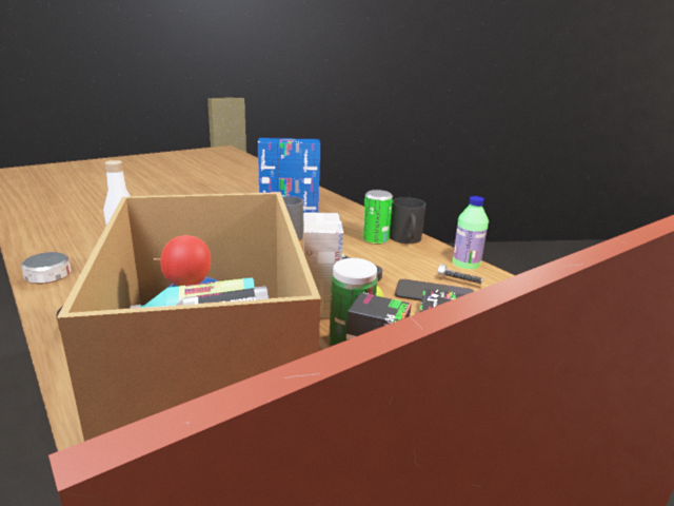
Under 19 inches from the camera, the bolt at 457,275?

No

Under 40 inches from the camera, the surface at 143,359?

Yes

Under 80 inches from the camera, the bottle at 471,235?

Yes

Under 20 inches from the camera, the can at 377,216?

No

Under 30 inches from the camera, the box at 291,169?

No

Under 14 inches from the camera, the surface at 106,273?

No

